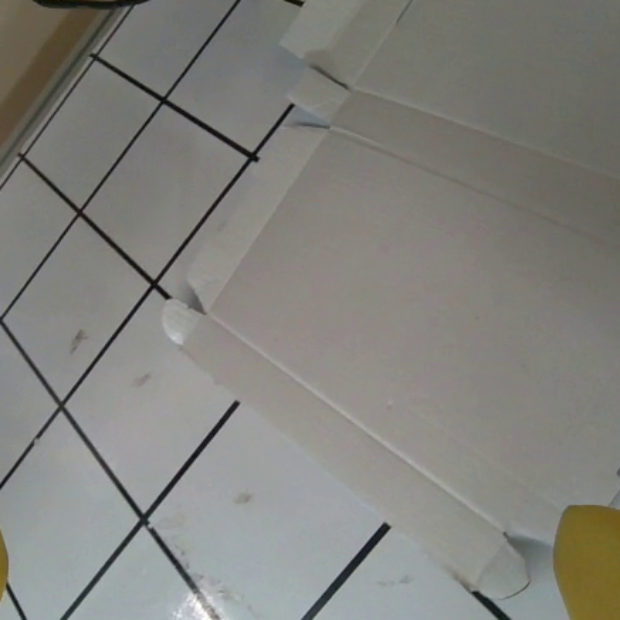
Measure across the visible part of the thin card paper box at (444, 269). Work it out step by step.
Physical span: about 18.3 cm
Opposite edges: (301, 443), (541, 152)
Apparent span = sqrt((541 - 301)^2 + (443 - 152)^2) = 377 px
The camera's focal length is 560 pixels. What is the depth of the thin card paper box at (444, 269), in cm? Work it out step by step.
Depth = focal length * physical span / apparent span = 560 * 18.3 / 377 = 27.2 cm
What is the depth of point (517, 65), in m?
0.283
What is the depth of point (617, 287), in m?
0.236
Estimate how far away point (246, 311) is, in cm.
31.8
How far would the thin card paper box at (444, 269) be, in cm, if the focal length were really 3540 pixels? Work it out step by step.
Depth = focal length * physical span / apparent span = 3540 * 18.3 / 377 = 171.8 cm
